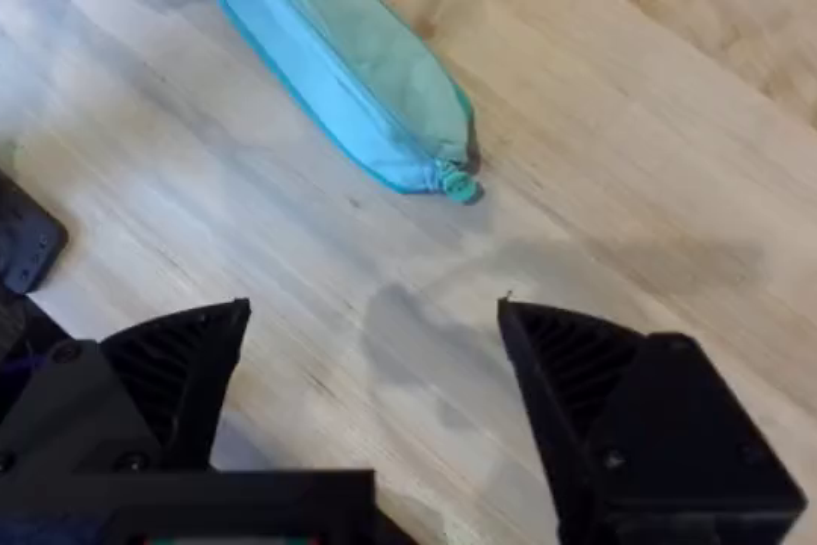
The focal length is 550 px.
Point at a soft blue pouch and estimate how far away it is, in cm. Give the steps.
Location: (359, 70)
Endpoints: (321, 125), (415, 37)
Apparent size = √((415 − 321)² + (125 − 37)²) = 129 px
Actual size ≈ 7.9 cm
Distance = focal length × actual size / apparent size = 550 × 7.9 / 129 = 33.7 cm
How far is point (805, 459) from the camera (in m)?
0.352
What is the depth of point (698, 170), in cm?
35.3
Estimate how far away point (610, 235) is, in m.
0.368
